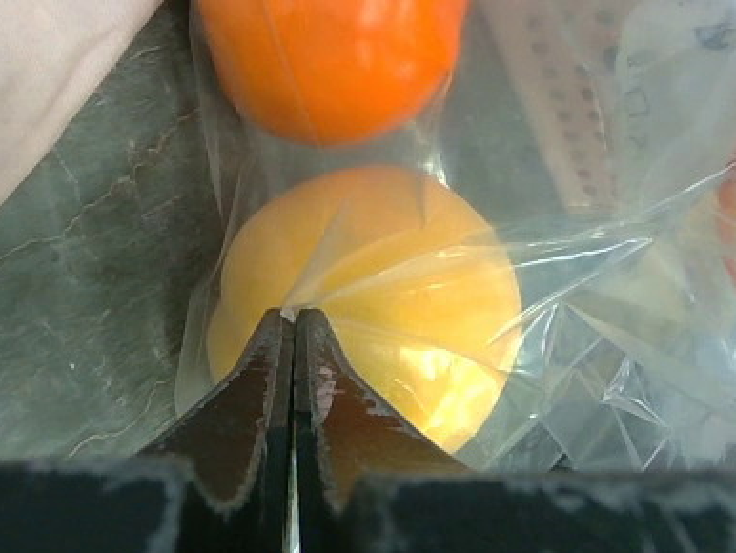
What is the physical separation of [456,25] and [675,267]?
0.111 metres

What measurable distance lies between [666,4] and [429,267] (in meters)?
0.147

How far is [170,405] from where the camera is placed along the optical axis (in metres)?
0.198

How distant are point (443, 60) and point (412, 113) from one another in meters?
0.015

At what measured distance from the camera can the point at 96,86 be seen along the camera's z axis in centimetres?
16.1

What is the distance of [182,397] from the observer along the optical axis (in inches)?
7.91

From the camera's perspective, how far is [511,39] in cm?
25.8

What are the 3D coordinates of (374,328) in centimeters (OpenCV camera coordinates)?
(0.1, 1.1, 15.9)

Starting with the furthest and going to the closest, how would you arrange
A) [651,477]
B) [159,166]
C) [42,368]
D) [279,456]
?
[159,166]
[42,368]
[279,456]
[651,477]

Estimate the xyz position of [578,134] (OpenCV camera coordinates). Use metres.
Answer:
(0.071, -0.048, 0.255)

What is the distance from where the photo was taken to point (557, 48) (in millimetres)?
257

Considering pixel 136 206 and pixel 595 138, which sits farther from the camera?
pixel 595 138

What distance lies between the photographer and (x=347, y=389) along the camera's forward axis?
10.2 cm

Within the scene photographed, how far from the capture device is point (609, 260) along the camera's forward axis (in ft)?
0.792

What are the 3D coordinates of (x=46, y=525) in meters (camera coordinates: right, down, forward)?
(-0.014, 0.011, 0.032)

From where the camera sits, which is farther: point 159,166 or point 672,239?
point 672,239

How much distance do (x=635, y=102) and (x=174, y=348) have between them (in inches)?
6.67

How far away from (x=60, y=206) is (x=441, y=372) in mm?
92

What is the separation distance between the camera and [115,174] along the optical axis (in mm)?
174

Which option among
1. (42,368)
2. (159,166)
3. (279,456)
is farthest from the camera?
(159,166)

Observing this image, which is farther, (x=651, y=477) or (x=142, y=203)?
(x=142, y=203)

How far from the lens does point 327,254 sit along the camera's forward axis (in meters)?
0.163

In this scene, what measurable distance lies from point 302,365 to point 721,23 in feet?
0.662
